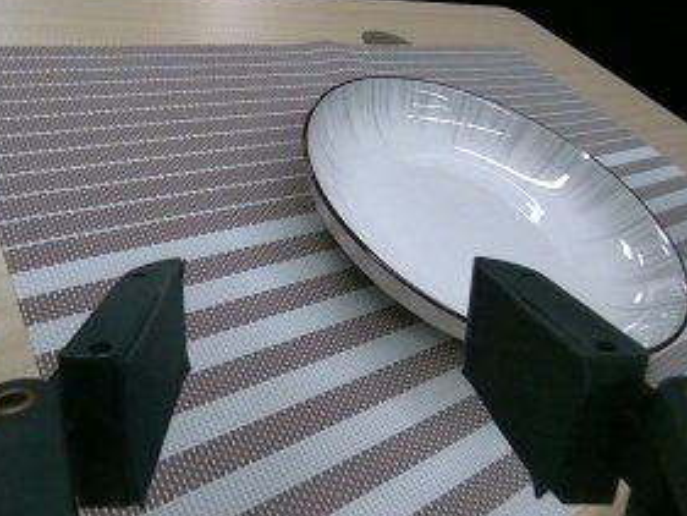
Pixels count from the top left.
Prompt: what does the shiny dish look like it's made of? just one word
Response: ceramic

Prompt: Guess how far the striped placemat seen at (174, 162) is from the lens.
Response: about 23.7cm

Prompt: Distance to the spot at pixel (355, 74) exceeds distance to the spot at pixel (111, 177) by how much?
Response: about 14.1cm

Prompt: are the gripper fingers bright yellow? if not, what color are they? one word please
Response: black

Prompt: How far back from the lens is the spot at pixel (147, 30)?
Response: about 31.0cm

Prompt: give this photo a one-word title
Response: tableware

